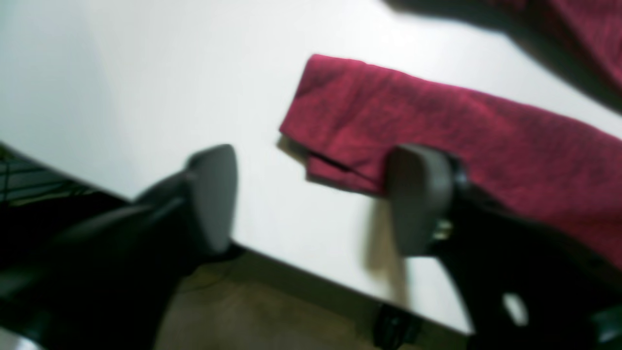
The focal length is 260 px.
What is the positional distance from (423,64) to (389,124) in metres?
0.030

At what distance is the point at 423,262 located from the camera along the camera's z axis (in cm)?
12.4

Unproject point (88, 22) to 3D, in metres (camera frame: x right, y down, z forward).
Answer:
(-0.115, -0.078, 0.130)

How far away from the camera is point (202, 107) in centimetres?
12.8

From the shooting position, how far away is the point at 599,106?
4.47 inches

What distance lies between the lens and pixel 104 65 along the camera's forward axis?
5.20 inches

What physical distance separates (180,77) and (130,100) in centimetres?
3.0

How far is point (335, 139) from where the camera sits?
0.119m

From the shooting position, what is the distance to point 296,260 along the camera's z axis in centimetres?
13.1

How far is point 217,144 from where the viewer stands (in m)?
0.130

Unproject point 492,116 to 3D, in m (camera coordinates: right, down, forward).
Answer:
(0.078, -0.027, 0.116)

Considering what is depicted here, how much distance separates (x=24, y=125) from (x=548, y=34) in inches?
10.40

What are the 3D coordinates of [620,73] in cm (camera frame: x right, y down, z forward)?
(12.8, -4.4, 10.7)

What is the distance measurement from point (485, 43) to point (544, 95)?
3.4 cm

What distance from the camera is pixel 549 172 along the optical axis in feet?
0.387

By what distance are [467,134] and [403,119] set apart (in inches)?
1.18

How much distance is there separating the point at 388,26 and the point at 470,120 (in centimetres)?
5.5

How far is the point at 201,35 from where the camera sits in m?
0.123
